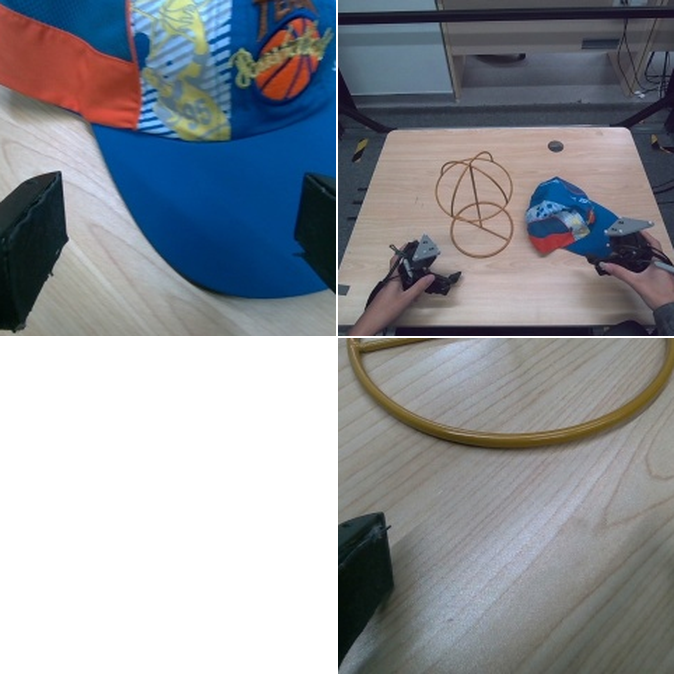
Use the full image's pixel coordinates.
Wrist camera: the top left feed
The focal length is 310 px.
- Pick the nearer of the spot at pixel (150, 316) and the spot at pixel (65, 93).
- The spot at pixel (150, 316).
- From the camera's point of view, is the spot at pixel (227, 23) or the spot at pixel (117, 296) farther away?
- The spot at pixel (117, 296).
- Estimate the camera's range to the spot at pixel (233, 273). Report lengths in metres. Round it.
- 0.14 meters.
